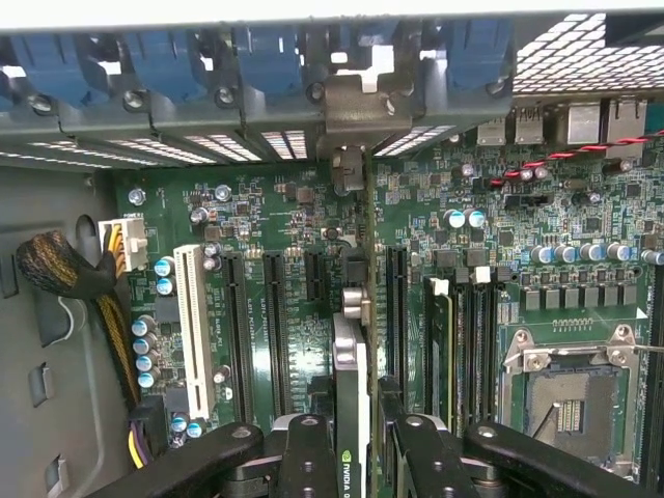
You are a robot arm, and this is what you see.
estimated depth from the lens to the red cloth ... no red cloth visible
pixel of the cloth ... not in the image
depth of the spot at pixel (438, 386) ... 219 millimeters
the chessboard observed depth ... no chessboard in this image
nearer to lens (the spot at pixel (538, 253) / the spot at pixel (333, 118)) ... the spot at pixel (333, 118)
